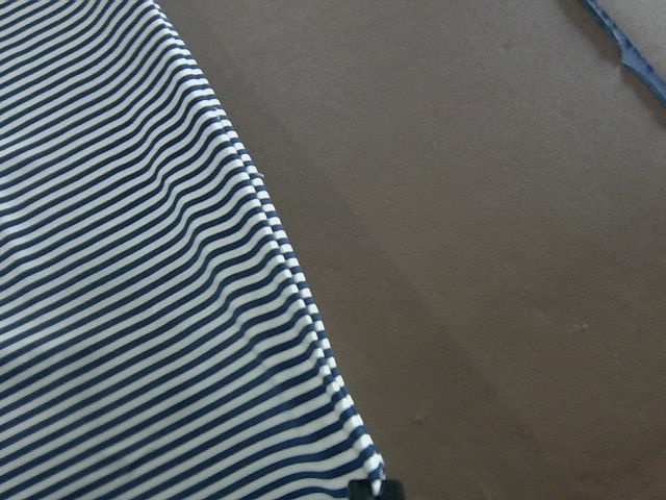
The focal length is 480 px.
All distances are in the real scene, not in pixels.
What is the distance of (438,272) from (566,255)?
0.053 metres

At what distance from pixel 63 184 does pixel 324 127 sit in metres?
0.116

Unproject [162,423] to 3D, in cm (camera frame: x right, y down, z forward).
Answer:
(-6.2, 6.3, 17.4)

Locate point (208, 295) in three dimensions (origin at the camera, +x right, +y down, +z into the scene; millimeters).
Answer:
(-48, 18, 184)

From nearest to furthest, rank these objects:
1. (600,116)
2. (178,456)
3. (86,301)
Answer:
(178,456), (86,301), (600,116)

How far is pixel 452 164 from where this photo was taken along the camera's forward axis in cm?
21.2

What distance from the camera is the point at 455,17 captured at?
22.8 centimetres

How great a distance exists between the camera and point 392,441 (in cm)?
18.9

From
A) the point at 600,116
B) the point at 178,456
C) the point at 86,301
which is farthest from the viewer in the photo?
the point at 600,116

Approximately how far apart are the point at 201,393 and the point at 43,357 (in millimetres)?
65

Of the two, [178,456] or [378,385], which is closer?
[178,456]

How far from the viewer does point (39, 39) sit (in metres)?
0.225

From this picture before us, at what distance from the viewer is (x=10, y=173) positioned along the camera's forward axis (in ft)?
0.688

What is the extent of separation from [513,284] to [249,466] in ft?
0.408

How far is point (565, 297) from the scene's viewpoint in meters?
0.196

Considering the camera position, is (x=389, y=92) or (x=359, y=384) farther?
(x=389, y=92)

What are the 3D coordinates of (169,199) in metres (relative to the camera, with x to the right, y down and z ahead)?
(-0.067, -0.020, 0.197)

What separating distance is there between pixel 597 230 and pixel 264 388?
0.150 metres

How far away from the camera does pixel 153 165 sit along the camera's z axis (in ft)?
0.662

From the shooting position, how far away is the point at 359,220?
0.209m

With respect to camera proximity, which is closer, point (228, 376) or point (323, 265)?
point (228, 376)

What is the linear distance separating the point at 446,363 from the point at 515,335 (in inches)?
1.18

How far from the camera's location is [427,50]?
0.225m
